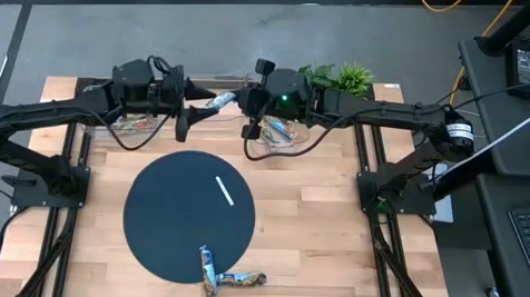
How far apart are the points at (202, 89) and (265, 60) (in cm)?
15.7
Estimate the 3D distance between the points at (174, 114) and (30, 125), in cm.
28.7
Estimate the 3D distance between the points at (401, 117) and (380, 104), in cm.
4.6
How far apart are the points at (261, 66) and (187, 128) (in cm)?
21.2
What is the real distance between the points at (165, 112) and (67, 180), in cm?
35.6
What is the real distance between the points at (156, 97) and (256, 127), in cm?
23.2
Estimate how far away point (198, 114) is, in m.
0.775
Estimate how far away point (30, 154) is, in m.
0.827
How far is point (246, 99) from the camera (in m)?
0.733
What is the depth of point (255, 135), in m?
0.809
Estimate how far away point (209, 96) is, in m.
0.824
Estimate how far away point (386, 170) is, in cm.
91.0
